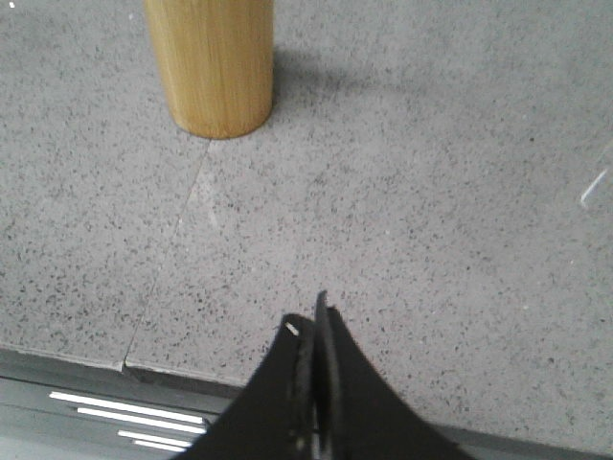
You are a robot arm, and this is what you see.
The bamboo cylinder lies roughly 218 millimeters from the fingertips.
